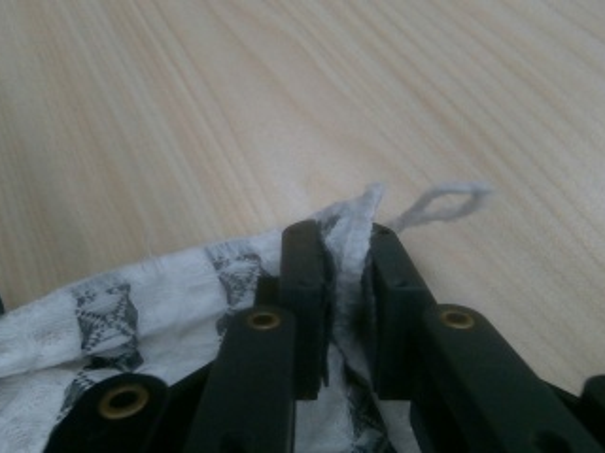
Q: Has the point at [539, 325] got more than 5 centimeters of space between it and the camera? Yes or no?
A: Yes.
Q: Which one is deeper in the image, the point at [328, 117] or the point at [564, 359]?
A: The point at [328, 117].
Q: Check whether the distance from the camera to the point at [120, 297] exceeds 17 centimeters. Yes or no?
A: No.
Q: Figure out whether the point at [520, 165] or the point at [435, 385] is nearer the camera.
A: The point at [435, 385].
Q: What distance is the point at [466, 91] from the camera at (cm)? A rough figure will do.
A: 15 centimeters.
